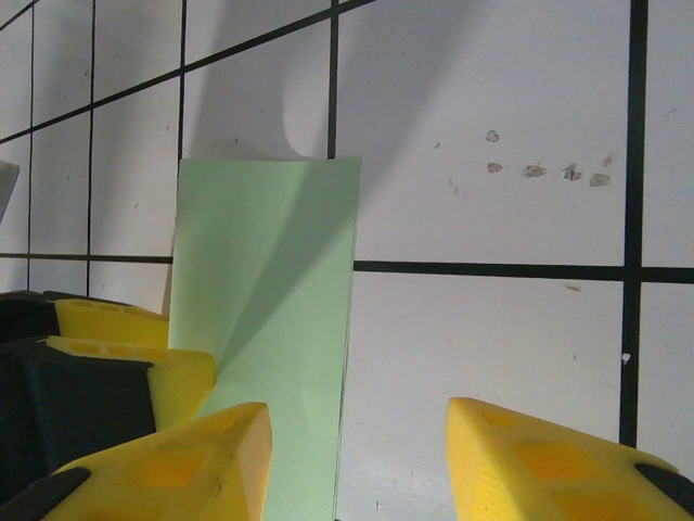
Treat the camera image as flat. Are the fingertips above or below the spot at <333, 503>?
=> Above.
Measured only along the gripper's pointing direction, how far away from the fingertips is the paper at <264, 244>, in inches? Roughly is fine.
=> Around 4 inches.
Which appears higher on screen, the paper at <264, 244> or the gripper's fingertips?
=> The paper at <264, 244>.
